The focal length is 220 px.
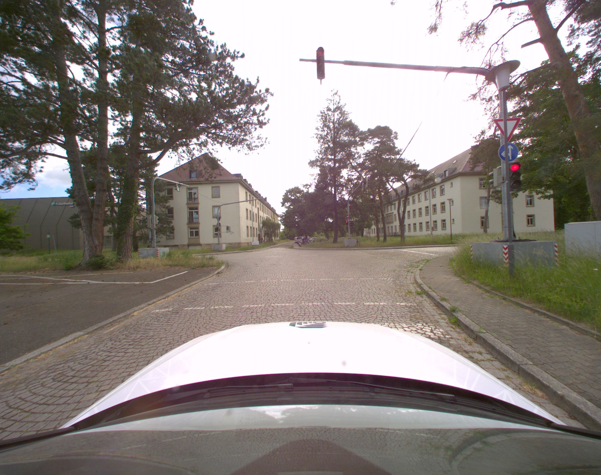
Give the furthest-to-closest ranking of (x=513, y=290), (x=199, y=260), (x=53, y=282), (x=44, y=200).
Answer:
(x=44, y=200), (x=199, y=260), (x=53, y=282), (x=513, y=290)

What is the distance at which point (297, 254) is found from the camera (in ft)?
67.9

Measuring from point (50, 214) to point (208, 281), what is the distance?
5159cm

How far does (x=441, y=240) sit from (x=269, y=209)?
58.0 meters

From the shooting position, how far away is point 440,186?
46.6 meters

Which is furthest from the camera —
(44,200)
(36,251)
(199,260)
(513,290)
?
(44,200)

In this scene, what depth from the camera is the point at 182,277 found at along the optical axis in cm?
971

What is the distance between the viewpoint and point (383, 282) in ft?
24.3

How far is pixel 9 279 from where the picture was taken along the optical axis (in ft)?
32.0

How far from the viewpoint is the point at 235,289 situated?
23.3 feet

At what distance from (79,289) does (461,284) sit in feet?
39.7

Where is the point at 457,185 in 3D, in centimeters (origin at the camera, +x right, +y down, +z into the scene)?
(2829, -935, 4175)

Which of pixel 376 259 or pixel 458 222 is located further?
pixel 458 222

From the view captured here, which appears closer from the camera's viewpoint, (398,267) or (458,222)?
(398,267)

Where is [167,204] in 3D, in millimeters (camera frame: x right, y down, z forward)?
(-24395, -5530, 40004)

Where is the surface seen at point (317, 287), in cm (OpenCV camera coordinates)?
(40, 156, 691)

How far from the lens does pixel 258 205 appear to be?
56942 millimetres

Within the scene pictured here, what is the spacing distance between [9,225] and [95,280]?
3447cm

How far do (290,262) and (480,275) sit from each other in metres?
9.89

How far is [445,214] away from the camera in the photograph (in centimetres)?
4548

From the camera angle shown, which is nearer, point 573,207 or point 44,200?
point 573,207

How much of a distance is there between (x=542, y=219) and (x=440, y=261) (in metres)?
45.7

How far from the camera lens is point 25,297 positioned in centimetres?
659
